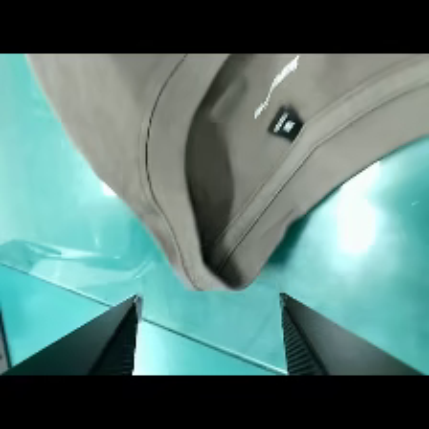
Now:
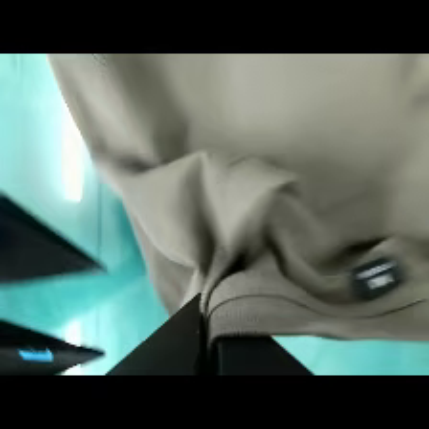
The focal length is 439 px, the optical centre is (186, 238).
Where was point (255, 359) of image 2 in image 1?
on the gripper
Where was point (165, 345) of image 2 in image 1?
on the gripper
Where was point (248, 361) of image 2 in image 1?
on the gripper
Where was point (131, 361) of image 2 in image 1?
on the gripper
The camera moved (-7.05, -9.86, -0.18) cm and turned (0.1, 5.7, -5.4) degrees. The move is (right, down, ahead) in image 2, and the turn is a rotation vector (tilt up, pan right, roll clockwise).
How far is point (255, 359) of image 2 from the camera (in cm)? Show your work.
Match in image 1: it moves with the camera, so can't triangulate
Depth ≈ 13.0 cm
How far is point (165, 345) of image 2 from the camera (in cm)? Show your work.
Match in image 1: it moves with the camera, so can't triangulate
Depth ≈ 14.1 cm
